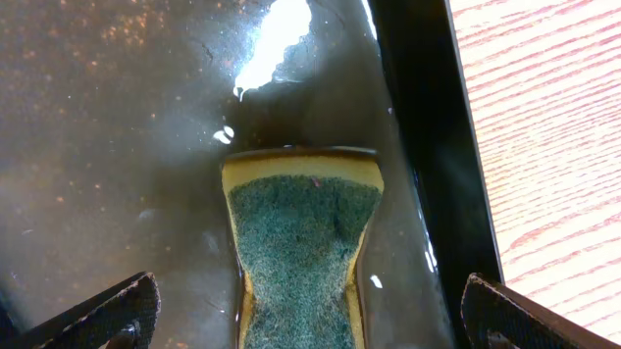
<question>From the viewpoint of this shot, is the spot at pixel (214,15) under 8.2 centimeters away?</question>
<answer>Nope.</answer>
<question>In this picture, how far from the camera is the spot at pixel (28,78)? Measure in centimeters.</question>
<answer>10.8 centimeters.</answer>
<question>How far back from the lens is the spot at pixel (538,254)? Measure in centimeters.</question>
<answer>14.6 centimeters.</answer>
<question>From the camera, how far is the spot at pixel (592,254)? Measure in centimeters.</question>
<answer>14.9 centimeters.</answer>
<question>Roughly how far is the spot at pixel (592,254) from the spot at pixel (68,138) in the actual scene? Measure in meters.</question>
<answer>0.228 meters.</answer>
